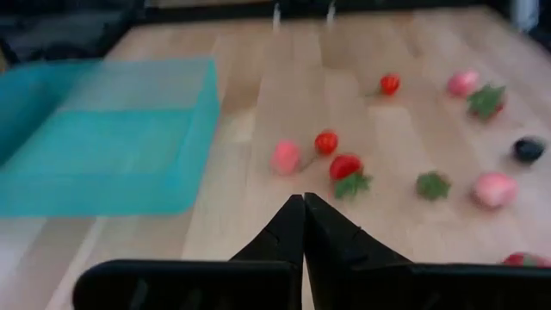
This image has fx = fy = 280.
[request] If a sideways scanning beam hits the pale pink fruit seen at x=496, y=189 after the red fruit seen at x=325, y=143, is it travelling toward the right or left?
[reply] Right
[request] Trimming the picture from its left side, which would disappear sooner: the red fruit seen at x=325, y=143 or the pale pink fruit seen at x=496, y=189?
[reply] The red fruit
